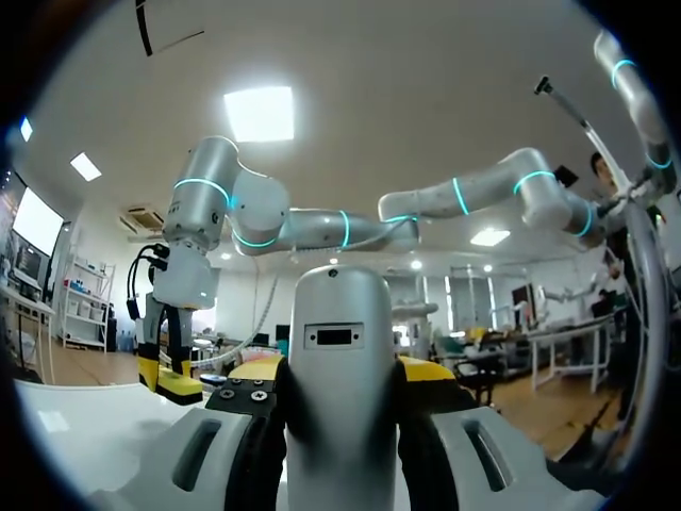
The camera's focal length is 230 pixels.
Question: How far off is the surface at (413,243) from whoever took this picture? A rough figure will do. Reply in plain English.
Answer: In camera coordinates, the surface at (413,243) has a depth of 2 feet.

Question: What's the range from the camera to the surface at (389,170)? A rough figure will do. Reply in plain English.
Answer: The z-distance from the camera to the surface at (389,170) is 8 feet.

Question: Please estimate how far the surface at (400,188) lies from the surface at (413,243). A rough figure will do. Reply in plain English.
Answer: The segment joining the surface at (400,188) and the surface at (413,243) has a length of 7 feet.

Question: When you look at this photo, can you tell me which of the two, the surface at (510,208) or the surface at (205,347), is positioned farther away from the camera that took it? Reply in plain English.
Answer: Of the pair the surface at (510,208) and the surface at (205,347), the one farther out is the surface at (510,208).

Question: distance camera the surface at (400,188)
A rough figure will do. Reply in plain English.
Answer: From the lens, the surface at (400,188) is about 9 feet away.

Question: From the camera's point of view, which is nearer: the surface at (360,175) or the surface at (441,136)? Reply in plain English.
Answer: In the comparison between the surface at (360,175) and the surface at (441,136), the closer to the camera is the surface at (441,136).

Question: What's the 3D distance the surface at (360,175) to the surface at (205,347)? A rough figure will do. Reply in plain English.
Answer: Straight-line distance, the surface at (360,175) to the surface at (205,347): 8 feet.

Question: how far is it the surface at (441,136) to the surface at (389,170)
A rough figure will do. Reply in plain English.
Answer: The actual distance between the surface at (441,136) and the surface at (389,170) is close to 2 feet.

